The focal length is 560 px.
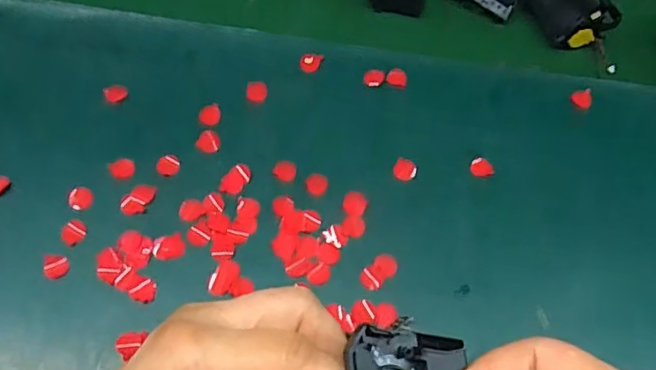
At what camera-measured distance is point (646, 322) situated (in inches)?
15.24

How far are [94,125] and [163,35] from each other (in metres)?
0.096

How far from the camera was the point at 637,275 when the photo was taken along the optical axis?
40.0cm

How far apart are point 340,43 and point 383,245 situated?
0.183m

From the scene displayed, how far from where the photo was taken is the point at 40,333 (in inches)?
14.22

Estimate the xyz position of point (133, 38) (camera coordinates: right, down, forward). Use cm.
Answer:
(-15.9, -12.0, 46.1)

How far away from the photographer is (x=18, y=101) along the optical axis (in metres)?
0.437

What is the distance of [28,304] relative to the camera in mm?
367

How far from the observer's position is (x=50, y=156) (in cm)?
41.4

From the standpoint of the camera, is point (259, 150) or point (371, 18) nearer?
point (259, 150)

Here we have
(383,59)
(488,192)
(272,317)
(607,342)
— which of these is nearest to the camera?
(272,317)

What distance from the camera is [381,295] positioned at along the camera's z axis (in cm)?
38.0

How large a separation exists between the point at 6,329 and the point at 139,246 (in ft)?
0.314

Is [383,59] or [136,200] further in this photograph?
[383,59]

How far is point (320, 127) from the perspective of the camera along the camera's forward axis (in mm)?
440

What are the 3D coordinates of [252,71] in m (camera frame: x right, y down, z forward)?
(-0.061, -0.092, 0.457)

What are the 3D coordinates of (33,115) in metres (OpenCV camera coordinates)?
(-0.225, -0.053, 0.429)

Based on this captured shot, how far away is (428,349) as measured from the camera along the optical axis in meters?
0.209

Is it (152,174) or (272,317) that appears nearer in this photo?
(272,317)

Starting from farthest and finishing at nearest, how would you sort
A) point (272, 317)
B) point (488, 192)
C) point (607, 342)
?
point (488, 192), point (607, 342), point (272, 317)

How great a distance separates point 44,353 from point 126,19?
0.878ft

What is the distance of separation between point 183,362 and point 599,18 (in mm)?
441

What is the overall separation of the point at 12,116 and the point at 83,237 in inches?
4.84
